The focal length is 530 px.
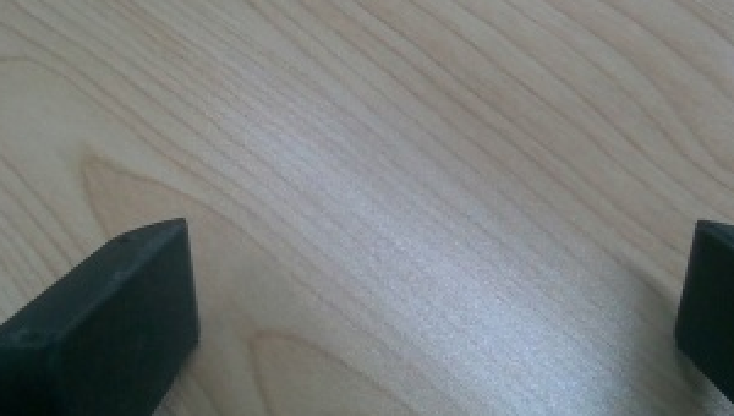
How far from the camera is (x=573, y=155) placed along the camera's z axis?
0.378ft

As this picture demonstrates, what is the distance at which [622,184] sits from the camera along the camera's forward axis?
0.365ft

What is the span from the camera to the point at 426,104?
0.123 meters

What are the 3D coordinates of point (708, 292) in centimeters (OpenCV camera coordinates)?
(5.1, 1.3, 7.7)

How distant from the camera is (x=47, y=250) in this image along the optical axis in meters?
0.110

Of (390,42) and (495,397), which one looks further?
(390,42)

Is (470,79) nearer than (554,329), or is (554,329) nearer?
(554,329)

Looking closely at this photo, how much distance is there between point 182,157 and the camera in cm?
11.9

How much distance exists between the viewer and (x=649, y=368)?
0.094m

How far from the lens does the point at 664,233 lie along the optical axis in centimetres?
10.6

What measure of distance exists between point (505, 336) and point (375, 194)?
0.128ft

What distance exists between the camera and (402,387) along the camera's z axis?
0.310 ft

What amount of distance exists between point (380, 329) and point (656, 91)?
86 mm

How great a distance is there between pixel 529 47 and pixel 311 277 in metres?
0.078

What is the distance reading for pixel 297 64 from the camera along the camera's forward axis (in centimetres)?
13.0

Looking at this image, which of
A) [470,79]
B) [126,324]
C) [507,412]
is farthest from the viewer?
[470,79]

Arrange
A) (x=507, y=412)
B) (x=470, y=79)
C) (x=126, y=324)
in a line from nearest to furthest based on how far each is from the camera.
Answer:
(x=126, y=324) < (x=507, y=412) < (x=470, y=79)

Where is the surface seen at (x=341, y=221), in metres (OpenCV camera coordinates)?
(-0.005, 0.003, 0.110)

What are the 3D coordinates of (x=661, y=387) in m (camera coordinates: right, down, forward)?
(0.053, 0.032, 0.092)

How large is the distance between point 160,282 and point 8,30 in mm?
105

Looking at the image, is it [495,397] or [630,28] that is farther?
[630,28]

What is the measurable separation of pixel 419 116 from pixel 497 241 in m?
0.035

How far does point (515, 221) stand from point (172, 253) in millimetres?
66
